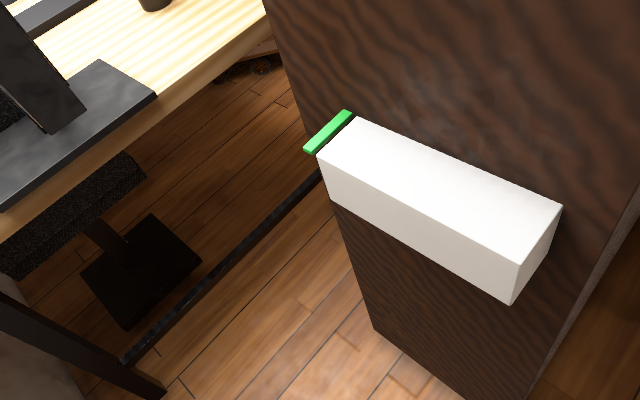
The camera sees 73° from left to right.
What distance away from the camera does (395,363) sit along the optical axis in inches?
43.80

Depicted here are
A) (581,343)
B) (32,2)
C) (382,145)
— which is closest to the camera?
(382,145)

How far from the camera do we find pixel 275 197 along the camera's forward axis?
155.2 centimetres

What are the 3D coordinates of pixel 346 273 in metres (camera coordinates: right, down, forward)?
(0.079, 0.220, 1.302)

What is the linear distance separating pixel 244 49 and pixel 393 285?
0.538 m

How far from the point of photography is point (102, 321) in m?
1.395

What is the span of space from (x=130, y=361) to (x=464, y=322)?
80.7 cm

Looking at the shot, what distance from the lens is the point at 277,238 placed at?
1439 millimetres

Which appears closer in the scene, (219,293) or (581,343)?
(581,343)

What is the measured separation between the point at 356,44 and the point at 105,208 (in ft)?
2.776

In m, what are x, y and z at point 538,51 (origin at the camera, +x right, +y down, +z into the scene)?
(0.143, -0.097, 0.284)

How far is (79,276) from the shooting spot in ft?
5.031

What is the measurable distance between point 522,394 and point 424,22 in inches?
26.57

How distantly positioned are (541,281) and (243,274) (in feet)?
3.434

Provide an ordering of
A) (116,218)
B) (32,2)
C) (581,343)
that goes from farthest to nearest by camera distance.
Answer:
1. (116,218)
2. (32,2)
3. (581,343)

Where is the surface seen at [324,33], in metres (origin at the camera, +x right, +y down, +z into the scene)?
(0.004, -0.164, 0.427)

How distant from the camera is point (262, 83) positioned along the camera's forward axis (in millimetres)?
1999

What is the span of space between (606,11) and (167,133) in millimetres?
1895

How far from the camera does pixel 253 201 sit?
1565 mm

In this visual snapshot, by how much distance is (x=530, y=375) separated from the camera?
0.661 m

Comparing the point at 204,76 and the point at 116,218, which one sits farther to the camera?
the point at 116,218

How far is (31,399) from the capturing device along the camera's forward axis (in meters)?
0.999

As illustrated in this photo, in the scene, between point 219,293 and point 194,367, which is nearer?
point 194,367
